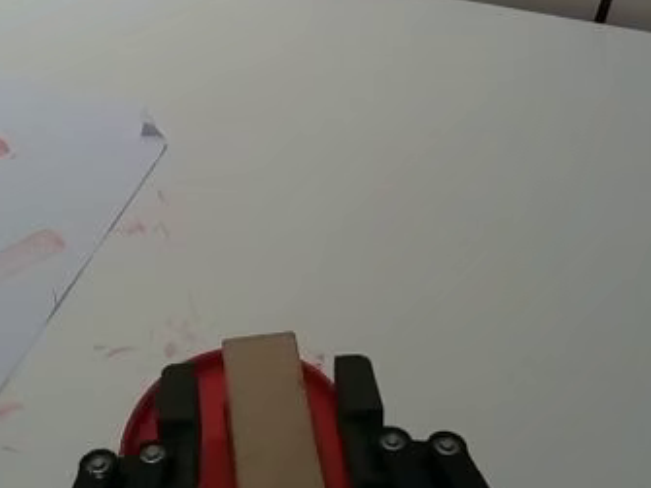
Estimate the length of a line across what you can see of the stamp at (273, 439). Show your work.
Real size ≈ 1.6 cm
Edges: (235, 444), (314, 435)
Size in the image = √((314 - 235)² + (444 - 435)²) = 80 px
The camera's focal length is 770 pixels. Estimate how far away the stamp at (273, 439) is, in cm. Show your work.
Depth = focal length × real size / size in the image = 770 × 1.6 / 80 = 15.4 cm
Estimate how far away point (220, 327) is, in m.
0.25
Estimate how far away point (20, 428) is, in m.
0.22
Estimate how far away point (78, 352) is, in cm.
23.9
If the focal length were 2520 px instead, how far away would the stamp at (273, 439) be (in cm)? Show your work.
Depth = focal length × real size / size in the image = 2520 × 1.6 / 80 = 50.4 cm
